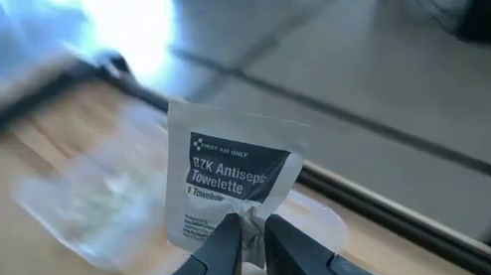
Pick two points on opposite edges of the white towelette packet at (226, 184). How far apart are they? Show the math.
Real size ≈ 4.4 cm
Edges: (167, 174), (286, 196)
Size in the image = √((286 - 167)² + (196 - 174)²) = 121 px
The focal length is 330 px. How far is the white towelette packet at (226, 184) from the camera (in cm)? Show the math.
Distance = focal length × real size / size in the image = 330 × 4.4 / 121 = 12.0 cm
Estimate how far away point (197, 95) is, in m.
2.080
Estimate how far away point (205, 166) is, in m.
0.114
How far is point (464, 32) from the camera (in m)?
2.083
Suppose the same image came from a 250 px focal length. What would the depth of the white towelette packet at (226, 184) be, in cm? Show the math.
Distance = focal length × real size / size in the image = 250 × 4.4 / 121 = 9.1 cm
